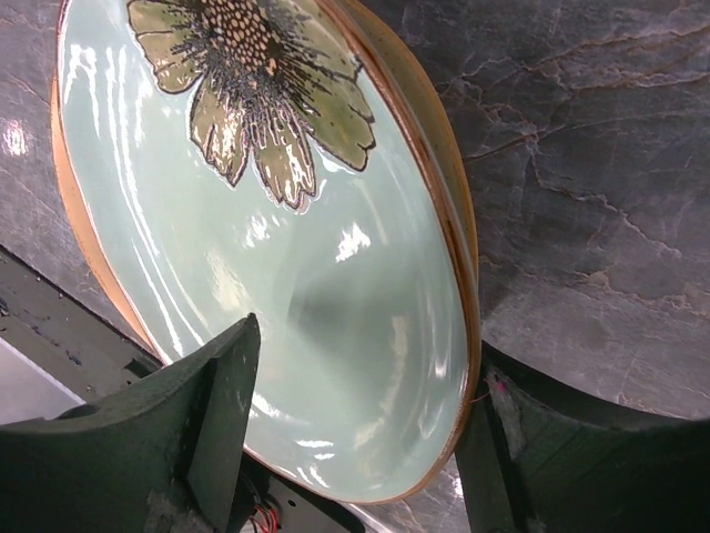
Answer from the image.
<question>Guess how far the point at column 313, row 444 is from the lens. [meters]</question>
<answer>Roughly 0.163m</answer>
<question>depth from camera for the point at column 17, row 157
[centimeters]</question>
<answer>Roughly 25.7cm</answer>
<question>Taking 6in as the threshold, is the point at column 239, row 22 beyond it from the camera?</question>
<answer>No</answer>
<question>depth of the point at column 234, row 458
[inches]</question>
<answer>Roughly 4.6in</answer>
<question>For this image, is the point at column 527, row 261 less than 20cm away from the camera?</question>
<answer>Yes</answer>
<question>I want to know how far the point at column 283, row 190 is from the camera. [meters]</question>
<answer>Roughly 0.134m</answer>
